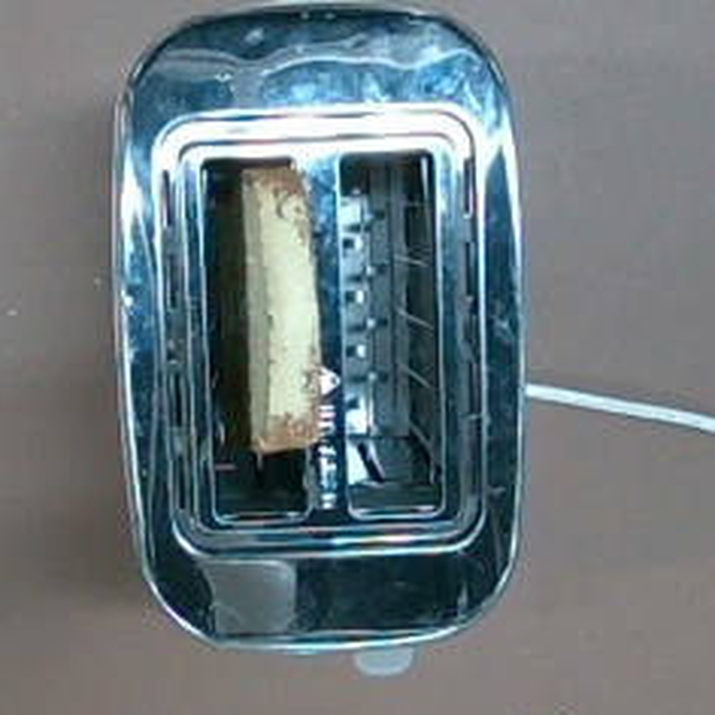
need width of the toaster
Reply in plain English. About 15.7 cm.
What's the end-to-end length of the toaster? Reply in plain English. 25.1 cm or so.
How far is the toaster at column 316, row 77 away from the toast at column 271, row 307? Reply in plain English. About 8.7 cm, straight-line.
Tell me how far into the scene the toaster sits, measured from the camera. Reply in plain English. That's 43.5 cm.
